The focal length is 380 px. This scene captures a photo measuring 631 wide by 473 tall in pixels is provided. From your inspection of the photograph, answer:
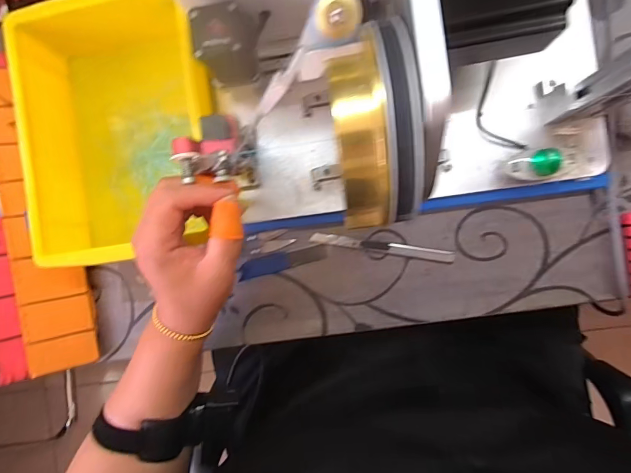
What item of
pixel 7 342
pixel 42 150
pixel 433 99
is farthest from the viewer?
pixel 7 342

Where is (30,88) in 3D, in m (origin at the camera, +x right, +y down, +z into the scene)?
(-0.278, -0.145, 0.357)

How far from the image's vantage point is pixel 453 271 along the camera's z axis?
0.39 meters

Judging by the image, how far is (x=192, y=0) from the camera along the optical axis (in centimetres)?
29.1

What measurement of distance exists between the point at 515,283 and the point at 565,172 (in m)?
0.11

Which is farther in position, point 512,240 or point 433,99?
point 512,240

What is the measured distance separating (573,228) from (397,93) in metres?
0.29

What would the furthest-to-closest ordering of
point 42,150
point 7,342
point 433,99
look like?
point 7,342
point 42,150
point 433,99

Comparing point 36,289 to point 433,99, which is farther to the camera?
point 36,289

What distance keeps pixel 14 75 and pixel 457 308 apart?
19.00 inches

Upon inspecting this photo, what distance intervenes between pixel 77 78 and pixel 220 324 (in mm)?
311

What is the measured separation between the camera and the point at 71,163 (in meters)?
0.39

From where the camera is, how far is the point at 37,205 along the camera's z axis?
34.9 cm

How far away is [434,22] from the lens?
0.18 meters

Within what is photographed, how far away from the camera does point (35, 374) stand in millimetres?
392

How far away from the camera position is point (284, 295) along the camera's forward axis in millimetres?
403

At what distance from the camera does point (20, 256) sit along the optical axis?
1.291 ft

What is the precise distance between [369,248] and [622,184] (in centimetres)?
23.8

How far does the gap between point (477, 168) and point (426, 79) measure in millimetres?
206

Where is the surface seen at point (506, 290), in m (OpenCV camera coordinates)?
(0.185, 0.053, 0.382)

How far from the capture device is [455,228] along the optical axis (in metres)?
0.39

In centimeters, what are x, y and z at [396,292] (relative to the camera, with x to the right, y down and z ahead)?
(8.1, 5.7, 39.1)
